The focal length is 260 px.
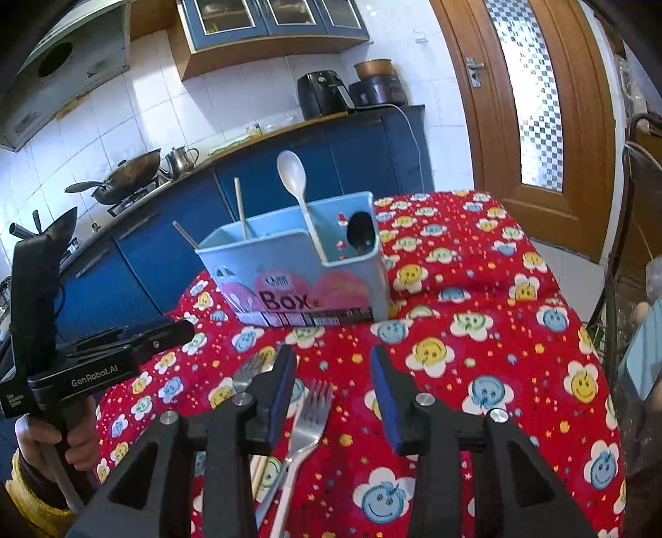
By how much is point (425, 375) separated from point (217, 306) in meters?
0.326

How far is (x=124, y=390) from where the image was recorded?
0.248 metres

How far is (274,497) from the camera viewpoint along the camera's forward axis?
0.129 metres

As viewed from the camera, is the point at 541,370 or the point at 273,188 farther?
the point at 273,188

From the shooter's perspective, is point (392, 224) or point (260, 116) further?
point (260, 116)

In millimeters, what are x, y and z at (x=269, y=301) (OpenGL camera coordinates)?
(-64, -14, -255)

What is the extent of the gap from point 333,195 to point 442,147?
0.839m

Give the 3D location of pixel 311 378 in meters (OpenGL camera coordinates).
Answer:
(-0.018, -0.078, -0.210)

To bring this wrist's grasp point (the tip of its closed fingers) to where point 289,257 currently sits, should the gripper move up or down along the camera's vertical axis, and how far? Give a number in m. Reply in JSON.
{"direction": "up", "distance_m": 0.062}

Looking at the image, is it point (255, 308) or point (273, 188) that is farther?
point (273, 188)

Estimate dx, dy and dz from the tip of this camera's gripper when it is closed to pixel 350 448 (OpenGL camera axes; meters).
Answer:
(0.012, -0.075, -0.020)

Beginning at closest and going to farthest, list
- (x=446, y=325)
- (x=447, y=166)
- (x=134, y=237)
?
1. (x=446, y=325)
2. (x=134, y=237)
3. (x=447, y=166)

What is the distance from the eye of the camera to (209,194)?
69.2cm

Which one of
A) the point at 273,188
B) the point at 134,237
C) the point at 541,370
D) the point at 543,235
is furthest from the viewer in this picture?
the point at 543,235

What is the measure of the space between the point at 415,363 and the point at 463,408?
0.184ft

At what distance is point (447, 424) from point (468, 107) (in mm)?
1517

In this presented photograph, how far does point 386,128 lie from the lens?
1.059m

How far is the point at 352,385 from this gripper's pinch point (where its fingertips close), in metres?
0.077

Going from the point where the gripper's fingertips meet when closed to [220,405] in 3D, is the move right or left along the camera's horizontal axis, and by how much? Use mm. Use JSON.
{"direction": "left", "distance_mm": 38}

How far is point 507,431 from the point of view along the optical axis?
0.055 metres

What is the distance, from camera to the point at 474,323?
19.7 centimetres

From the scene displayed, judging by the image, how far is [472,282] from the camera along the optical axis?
0.812ft

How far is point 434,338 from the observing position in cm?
20.2

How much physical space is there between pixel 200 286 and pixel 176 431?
1.343 feet

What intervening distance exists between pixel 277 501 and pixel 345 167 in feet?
3.594

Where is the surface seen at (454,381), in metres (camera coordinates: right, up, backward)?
(0.092, -0.070, -0.164)

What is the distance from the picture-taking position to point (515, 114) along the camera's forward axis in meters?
0.790
